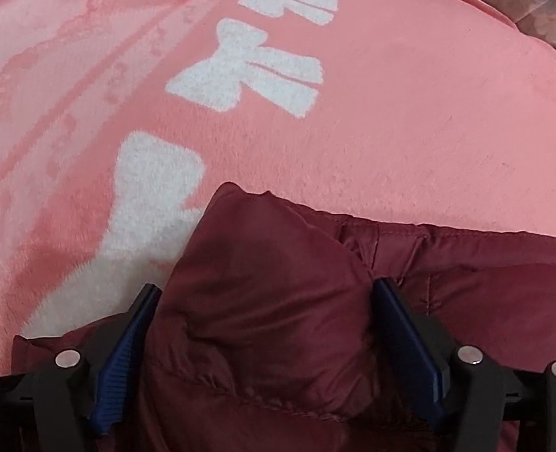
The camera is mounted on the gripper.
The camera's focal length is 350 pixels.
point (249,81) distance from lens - 20.3 centimetres
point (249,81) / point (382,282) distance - 14.9 centimetres
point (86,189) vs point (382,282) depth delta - 2.0 centimetres
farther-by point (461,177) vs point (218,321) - 10.5 centimetres
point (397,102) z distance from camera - 23.4 centimetres
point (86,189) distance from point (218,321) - 8.4 centimetres
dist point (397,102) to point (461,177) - 7.3 centimetres
